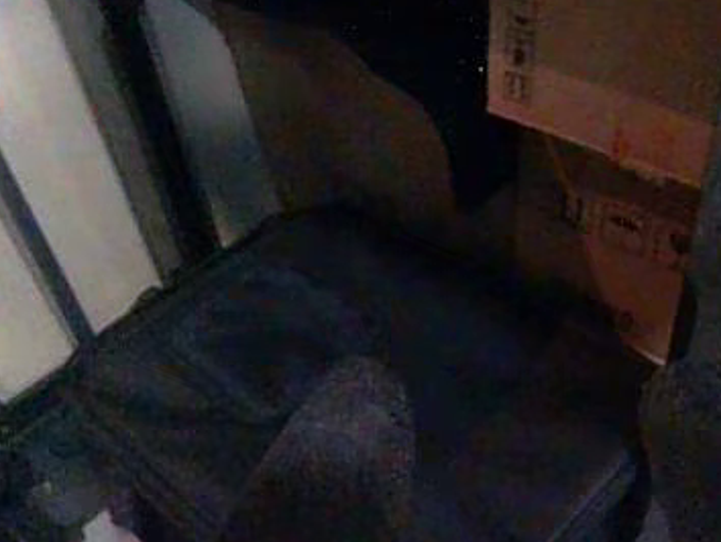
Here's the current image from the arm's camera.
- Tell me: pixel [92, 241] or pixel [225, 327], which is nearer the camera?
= pixel [225, 327]
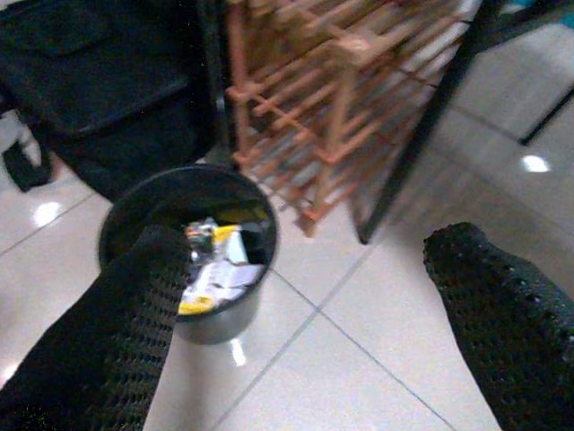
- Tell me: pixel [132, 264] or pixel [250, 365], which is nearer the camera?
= pixel [132, 264]
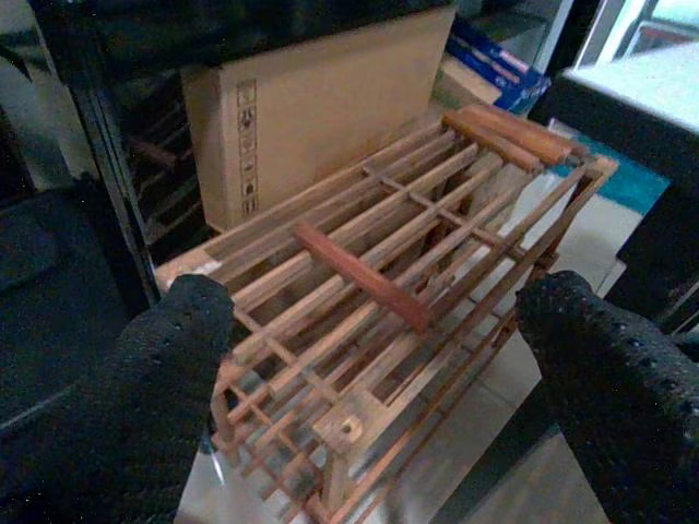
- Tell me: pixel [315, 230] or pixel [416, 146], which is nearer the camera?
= pixel [315, 230]
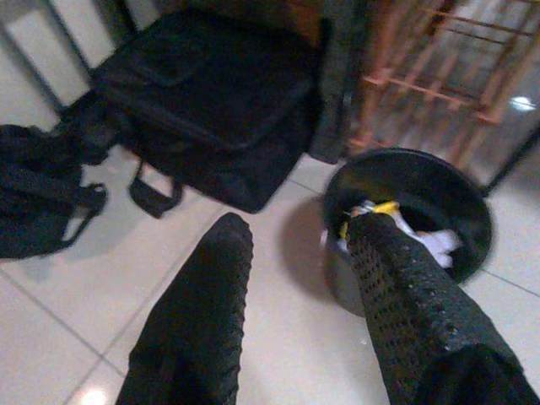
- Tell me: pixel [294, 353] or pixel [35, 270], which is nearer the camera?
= pixel [294, 353]
